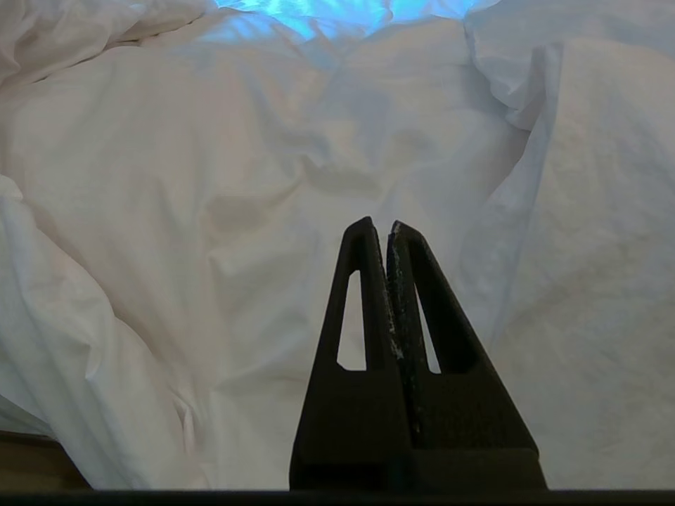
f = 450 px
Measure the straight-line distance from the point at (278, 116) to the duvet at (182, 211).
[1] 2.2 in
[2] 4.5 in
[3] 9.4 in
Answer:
[2]
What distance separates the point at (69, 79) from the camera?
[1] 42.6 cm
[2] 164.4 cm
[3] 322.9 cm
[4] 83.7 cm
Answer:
[1]
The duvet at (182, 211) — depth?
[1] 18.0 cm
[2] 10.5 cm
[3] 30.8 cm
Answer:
[3]
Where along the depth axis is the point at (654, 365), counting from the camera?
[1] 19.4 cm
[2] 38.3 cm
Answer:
[1]
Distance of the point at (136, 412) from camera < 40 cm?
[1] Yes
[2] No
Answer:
[1]
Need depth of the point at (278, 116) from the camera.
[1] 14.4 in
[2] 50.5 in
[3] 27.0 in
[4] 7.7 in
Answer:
[1]
